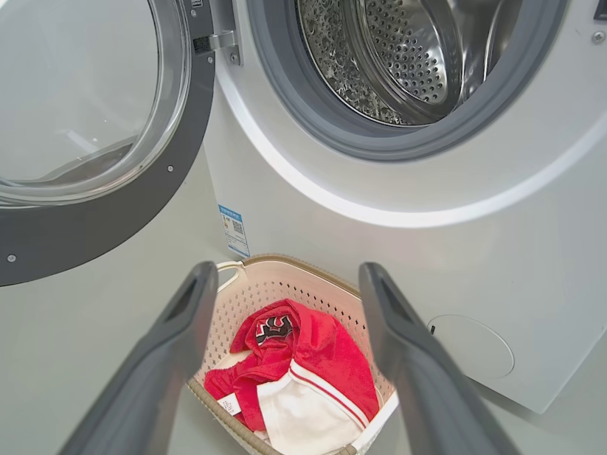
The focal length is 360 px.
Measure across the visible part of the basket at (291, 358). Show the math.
True span ≈ 24.2 cm
Opposite edges: (235, 438), (345, 283)
Span in the image = sqrt((345 - 235)^2 + (438 - 283)^2) = 190 px
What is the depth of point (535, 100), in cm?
30.5
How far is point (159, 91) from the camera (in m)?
0.43
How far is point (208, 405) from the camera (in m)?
0.43
